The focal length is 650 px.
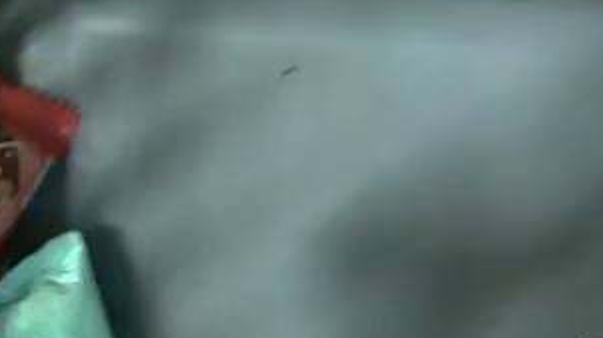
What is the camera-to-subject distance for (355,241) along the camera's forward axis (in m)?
0.209

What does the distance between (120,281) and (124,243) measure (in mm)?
12

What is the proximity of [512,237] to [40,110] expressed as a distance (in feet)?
0.518

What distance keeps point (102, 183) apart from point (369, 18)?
0.102 m

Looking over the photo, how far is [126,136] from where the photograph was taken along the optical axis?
0.209m

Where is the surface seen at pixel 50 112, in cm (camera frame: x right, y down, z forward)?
(-8.2, -1.9, 20.8)

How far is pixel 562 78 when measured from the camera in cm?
20.7

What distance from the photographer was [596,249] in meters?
0.209

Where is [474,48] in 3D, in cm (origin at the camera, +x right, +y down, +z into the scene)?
(5.5, -3.8, 20.7)

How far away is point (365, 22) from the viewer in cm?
20.7

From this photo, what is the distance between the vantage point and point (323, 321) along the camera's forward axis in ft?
0.685

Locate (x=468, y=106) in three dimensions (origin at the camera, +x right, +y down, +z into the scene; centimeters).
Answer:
(5.3, -2.0, 20.8)

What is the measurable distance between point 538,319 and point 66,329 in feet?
0.480

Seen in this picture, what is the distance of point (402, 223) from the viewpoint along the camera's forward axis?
20.9cm

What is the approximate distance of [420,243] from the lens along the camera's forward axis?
0.209 meters

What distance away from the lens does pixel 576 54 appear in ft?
0.676

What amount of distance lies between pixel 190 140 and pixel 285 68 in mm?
39
